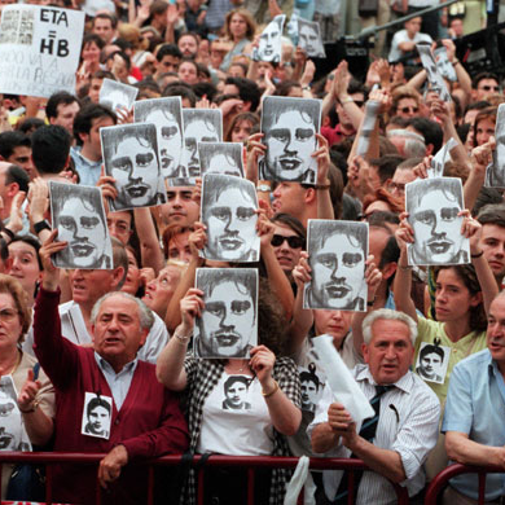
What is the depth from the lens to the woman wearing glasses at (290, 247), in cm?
1272.5
